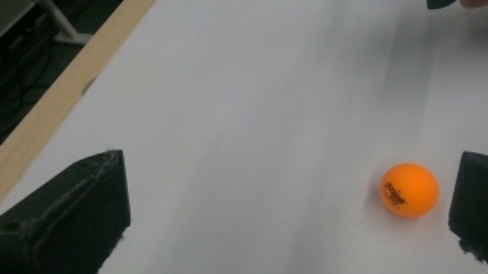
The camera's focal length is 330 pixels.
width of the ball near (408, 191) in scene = 4.0 centimetres
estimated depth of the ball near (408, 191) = 23.0 centimetres
